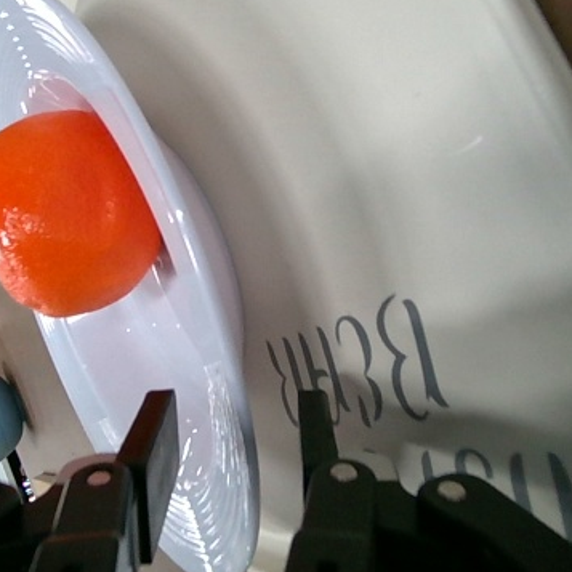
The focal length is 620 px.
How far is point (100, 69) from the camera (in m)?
0.154
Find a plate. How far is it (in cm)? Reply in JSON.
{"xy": [170, 334], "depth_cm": 26.2}
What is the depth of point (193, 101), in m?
0.196
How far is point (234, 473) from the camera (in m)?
0.166
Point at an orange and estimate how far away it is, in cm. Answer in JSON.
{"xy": [68, 229], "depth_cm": 20.4}
